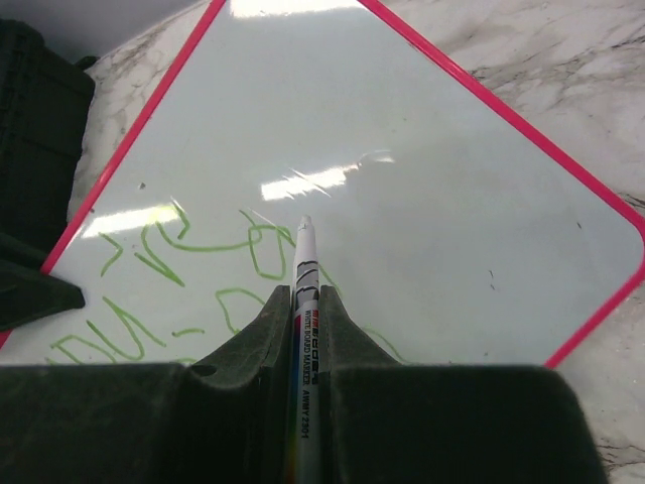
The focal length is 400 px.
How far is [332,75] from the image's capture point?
8.18 inches

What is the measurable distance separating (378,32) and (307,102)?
0.163 ft

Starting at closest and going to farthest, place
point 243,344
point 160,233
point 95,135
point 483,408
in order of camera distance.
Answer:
point 483,408 → point 243,344 → point 160,233 → point 95,135

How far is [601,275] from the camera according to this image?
8.09 inches

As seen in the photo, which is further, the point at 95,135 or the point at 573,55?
the point at 95,135

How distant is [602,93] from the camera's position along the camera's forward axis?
269 millimetres

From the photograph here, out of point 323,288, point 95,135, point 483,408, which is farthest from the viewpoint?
point 95,135

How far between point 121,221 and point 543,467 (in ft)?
0.835

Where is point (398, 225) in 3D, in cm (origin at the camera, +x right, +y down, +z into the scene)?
(4.0, -1.0, 21.8)

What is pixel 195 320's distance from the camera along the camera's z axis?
0.814ft

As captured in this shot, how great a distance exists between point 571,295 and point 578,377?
68 mm

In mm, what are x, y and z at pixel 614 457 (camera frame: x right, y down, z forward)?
(166, 122, 225)

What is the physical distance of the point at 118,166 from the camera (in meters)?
0.230

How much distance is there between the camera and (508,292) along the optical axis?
21.3 cm

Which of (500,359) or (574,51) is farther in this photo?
(574,51)

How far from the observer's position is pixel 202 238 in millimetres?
237

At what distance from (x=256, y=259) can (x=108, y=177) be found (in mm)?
100

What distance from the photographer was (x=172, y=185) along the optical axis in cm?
23.2

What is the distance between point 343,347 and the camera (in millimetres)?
89

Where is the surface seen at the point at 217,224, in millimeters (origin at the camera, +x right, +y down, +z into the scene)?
(-64, -12, 234)

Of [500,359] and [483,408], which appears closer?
[483,408]

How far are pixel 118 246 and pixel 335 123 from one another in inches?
5.98

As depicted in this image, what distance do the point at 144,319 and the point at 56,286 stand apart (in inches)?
2.21
